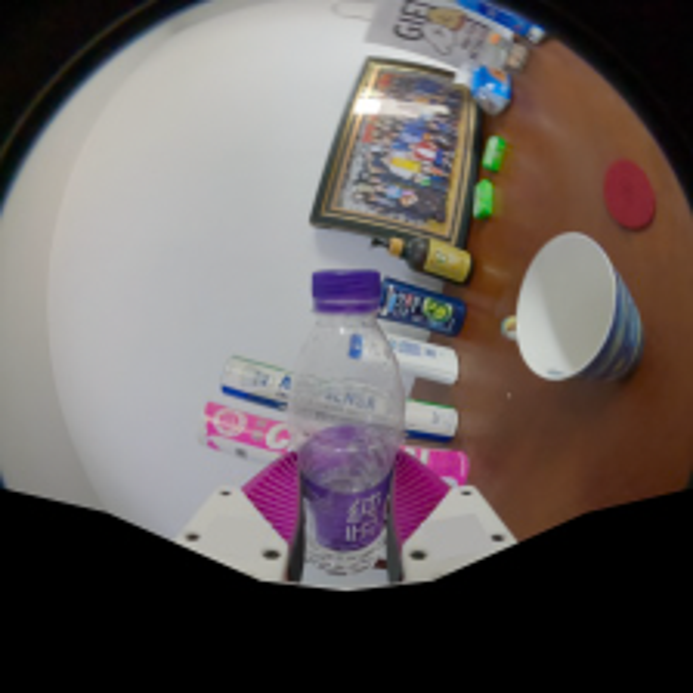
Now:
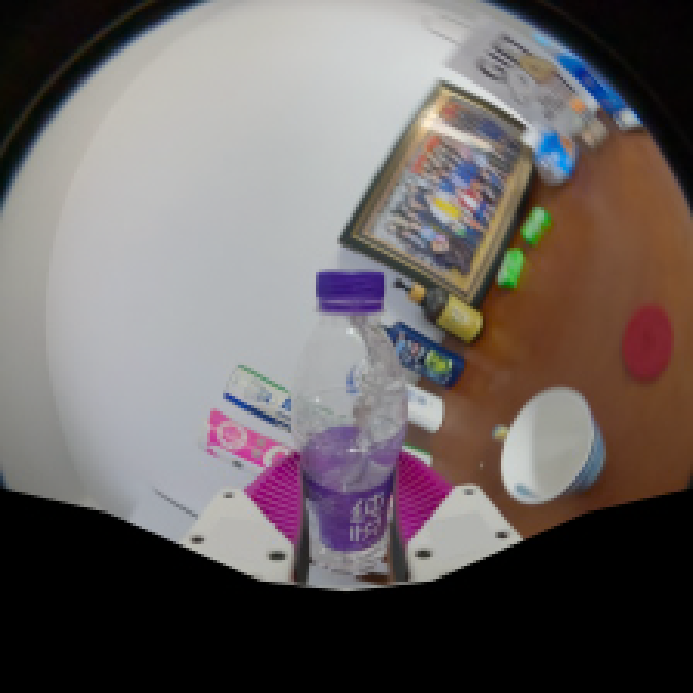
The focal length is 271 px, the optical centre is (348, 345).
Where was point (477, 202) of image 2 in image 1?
[434, 151]
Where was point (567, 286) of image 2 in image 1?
[538, 188]
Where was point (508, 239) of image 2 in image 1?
[474, 176]
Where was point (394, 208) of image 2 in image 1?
[356, 179]
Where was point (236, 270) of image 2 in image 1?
[221, 278]
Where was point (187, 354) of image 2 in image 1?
[192, 373]
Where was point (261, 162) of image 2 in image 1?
[222, 174]
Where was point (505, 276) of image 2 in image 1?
[480, 207]
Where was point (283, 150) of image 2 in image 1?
[239, 157]
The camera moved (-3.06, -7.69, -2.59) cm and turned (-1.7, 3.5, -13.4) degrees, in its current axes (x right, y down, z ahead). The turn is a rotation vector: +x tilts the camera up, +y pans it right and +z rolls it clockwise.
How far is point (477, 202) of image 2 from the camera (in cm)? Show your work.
Match in image 1: (434, 151)
Lens distortion: too large to triangulate
Estimated depth ≈ 51.1 cm
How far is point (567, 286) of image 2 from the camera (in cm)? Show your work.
Match in image 1: (538, 188)
Lens distortion: too large to triangulate
Estimated depth ≈ 30.2 cm
